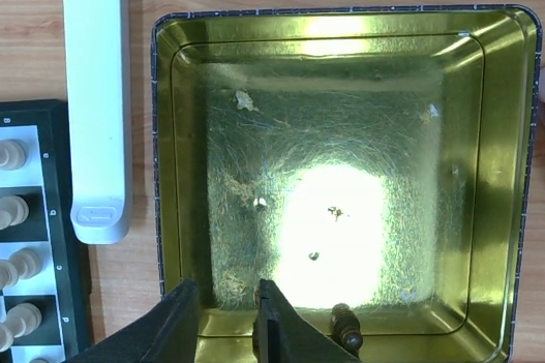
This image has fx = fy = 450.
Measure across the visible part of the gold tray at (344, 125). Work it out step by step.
True size ≈ 17.0 cm
Edges: (158, 194), (525, 184)
Apparent size = √((525 − 158)² + (194 − 184)²) = 367 px
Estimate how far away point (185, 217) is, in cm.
24.8
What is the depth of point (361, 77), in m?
0.239
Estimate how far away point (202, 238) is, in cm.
26.0
